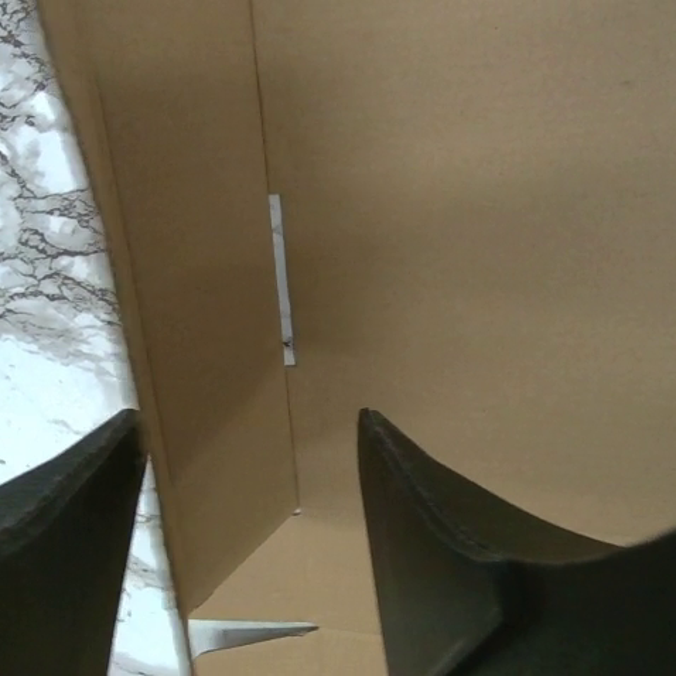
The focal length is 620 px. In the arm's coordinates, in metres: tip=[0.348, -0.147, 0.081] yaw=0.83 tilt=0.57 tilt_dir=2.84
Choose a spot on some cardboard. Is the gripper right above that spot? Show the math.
Cardboard: at (567, 173)
Where the gripper would land: (307, 332)
Offset right in the picture ≈ 0.074 m
Offset up in the picture ≈ 0.055 m
Picture right, in the arm's axes = (cos(yaw), sin(yaw)) = (cos(0.83), sin(0.83)) = (0.675, 0.738)
Picture up, in the arm's axes = (-sin(yaw), cos(yaw)) = (-0.738, 0.675)
Move = offset right · picture right + offset up · picture up = 0.074 · (0.675, 0.738) + 0.055 · (-0.738, 0.675) = (0.009, 0.092) m
Goal = tip + move = (0.348, -0.147) + (0.009, 0.092) = (0.357, -0.055) m
Distance to move = √(0.009² + 0.092²) = 0.092 m
Lined up (within 0.02 m)? 0.092 ≥ 0.02, so no
